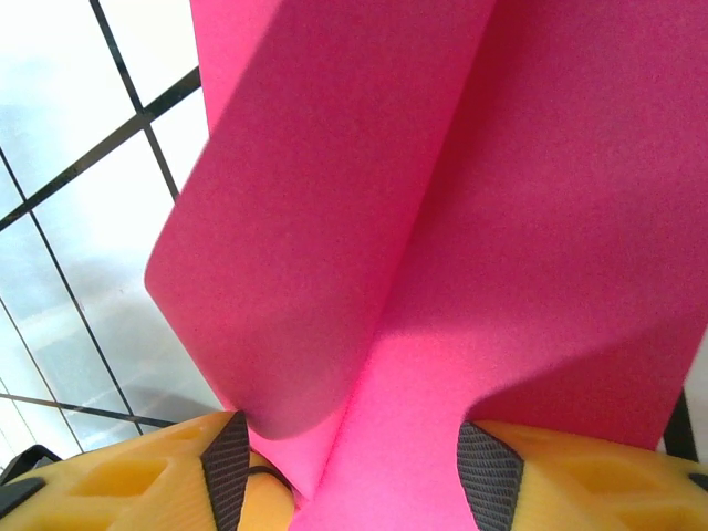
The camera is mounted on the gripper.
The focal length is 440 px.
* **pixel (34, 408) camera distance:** 10.0 in
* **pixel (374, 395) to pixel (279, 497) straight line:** 1.9 in
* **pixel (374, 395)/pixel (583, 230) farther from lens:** pixel (374, 395)
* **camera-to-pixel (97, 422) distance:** 7.7 in
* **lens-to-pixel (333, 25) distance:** 2.4 in
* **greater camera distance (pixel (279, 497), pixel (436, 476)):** pixel (279, 497)
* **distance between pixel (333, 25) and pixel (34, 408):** 11.4 in
